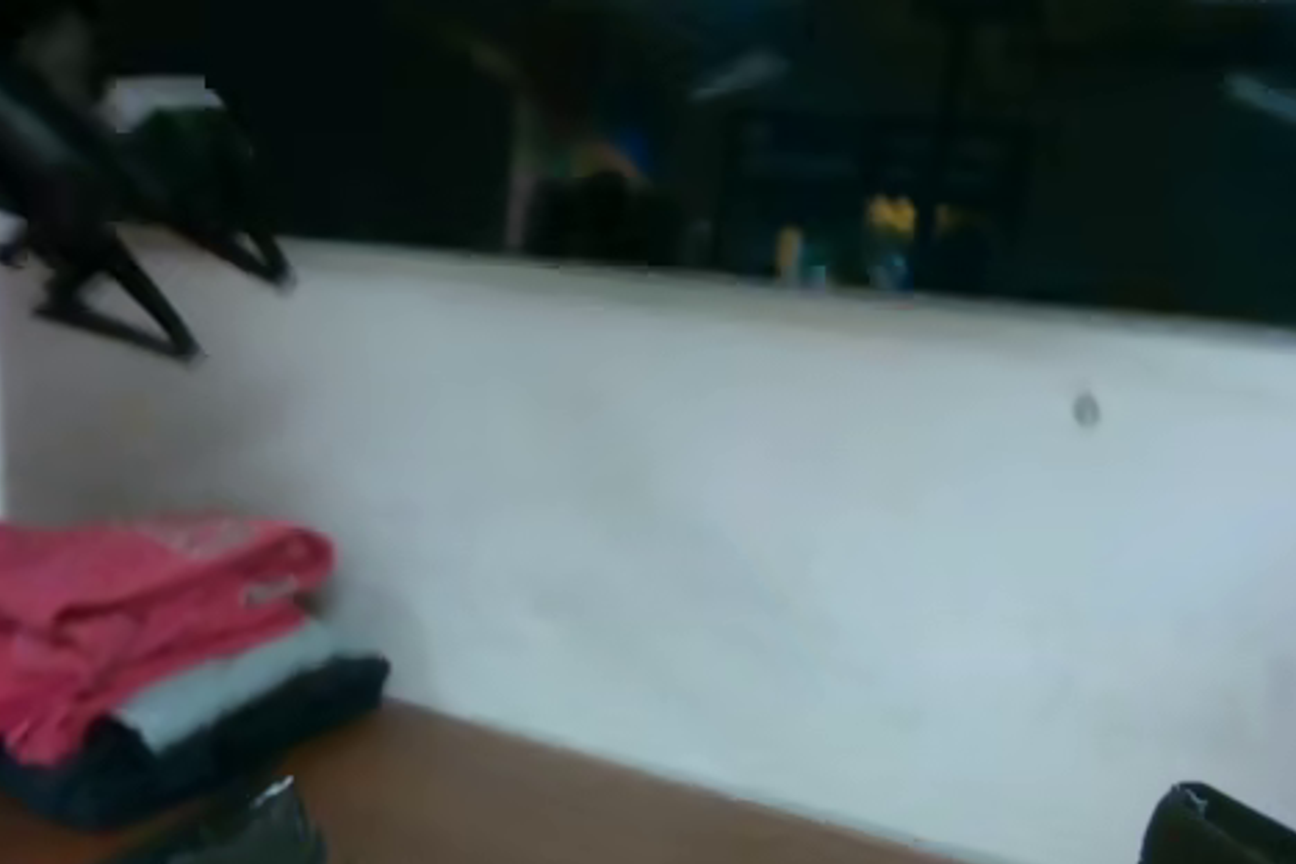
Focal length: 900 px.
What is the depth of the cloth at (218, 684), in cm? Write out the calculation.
Physical size: about 15.9 cm
Endpoints: (135, 729), (328, 626)
Apparent size = sqrt((328 - 135)^2 + (729 - 626)^2) = 219 px
Distance = focal length * physical size / apparent size = 900 * 15.9 / 219 = 65.3 cm
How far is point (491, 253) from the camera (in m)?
0.737
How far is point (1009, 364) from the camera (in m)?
0.603
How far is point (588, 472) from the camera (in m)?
0.716
